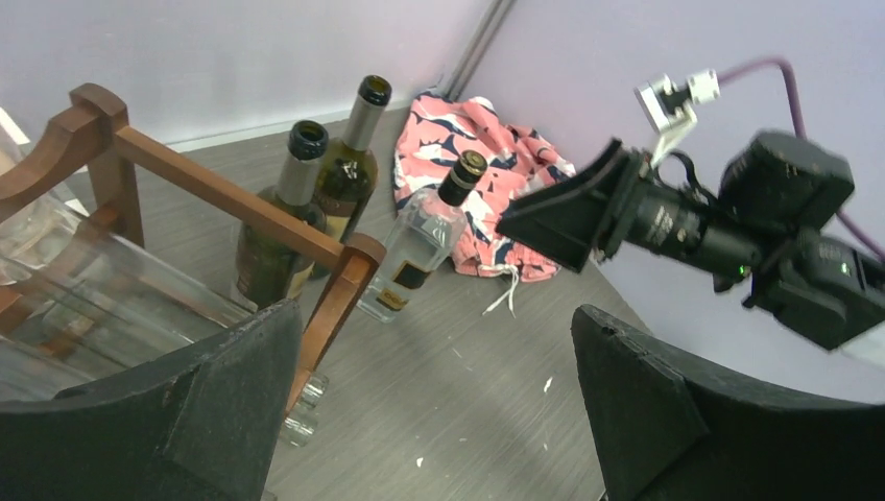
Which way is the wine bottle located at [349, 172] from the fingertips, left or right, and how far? 0.090 metres to the left
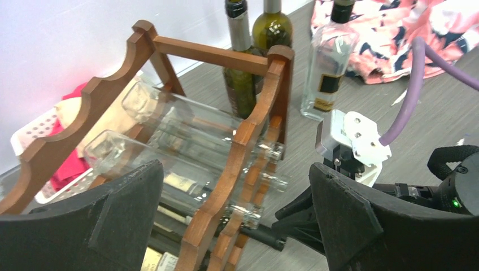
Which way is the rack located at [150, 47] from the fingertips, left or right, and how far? 0.129 metres to the left
